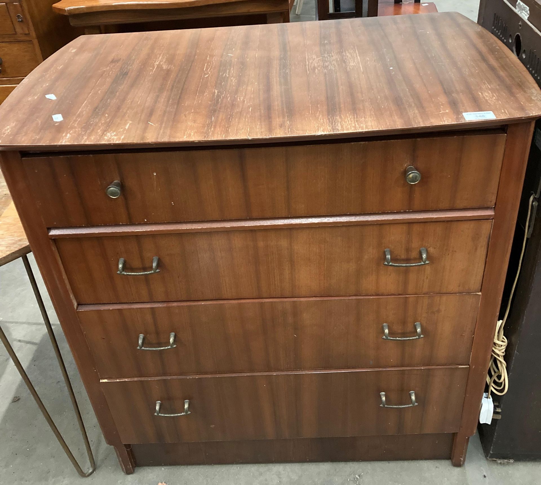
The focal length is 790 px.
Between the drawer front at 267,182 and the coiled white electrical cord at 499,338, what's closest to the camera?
the drawer front
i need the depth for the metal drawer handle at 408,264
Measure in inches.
around 48.5 inches
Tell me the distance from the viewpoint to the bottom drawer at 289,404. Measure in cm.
around 144.2 centimeters
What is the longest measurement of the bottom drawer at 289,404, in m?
around 0.633 meters
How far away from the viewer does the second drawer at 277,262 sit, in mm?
around 1247 millimeters
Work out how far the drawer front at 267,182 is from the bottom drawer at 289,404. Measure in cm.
around 47.4 centimeters
